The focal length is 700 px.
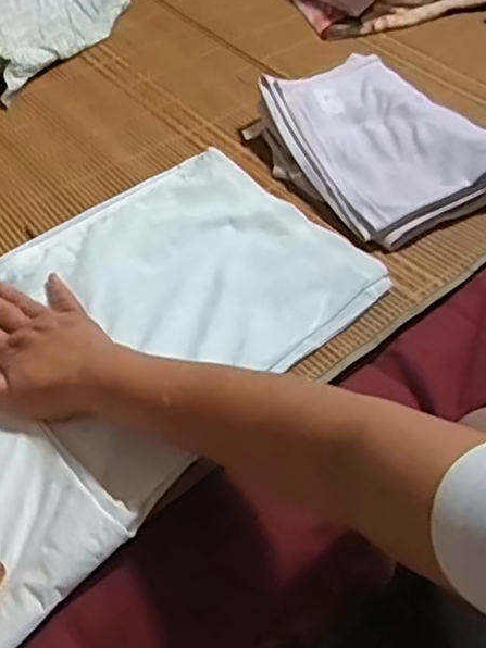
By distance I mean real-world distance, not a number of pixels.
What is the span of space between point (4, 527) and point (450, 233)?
48.2cm

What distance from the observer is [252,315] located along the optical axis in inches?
24.65

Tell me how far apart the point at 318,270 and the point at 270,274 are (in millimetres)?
46

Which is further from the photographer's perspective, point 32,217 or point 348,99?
point 348,99

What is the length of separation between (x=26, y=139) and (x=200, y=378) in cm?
45.3

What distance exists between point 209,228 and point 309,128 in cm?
17.4

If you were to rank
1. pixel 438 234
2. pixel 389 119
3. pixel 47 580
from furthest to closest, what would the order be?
1. pixel 389 119
2. pixel 438 234
3. pixel 47 580

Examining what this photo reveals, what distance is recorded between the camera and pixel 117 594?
48.6 cm

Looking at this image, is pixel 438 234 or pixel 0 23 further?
pixel 0 23

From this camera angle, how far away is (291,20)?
1.00 meters

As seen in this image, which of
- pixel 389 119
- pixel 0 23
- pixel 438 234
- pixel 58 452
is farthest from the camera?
pixel 0 23

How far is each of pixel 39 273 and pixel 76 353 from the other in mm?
144

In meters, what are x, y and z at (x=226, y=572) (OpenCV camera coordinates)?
(-0.012, 0.177, 0.529)

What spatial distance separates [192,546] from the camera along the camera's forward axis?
0.52 m

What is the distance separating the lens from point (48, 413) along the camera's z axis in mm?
551

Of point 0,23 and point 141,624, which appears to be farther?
point 0,23

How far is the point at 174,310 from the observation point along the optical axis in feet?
2.06

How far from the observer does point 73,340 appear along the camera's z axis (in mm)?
558

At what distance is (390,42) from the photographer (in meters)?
0.94

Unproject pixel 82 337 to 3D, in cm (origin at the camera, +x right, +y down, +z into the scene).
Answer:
(-12.9, 1.0, 56.0)

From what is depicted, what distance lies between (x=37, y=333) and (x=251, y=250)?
0.22 metres

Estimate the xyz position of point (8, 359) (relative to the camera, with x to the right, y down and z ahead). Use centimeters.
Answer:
(-19.7, 2.9, 58.5)

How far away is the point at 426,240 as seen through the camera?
2.284ft
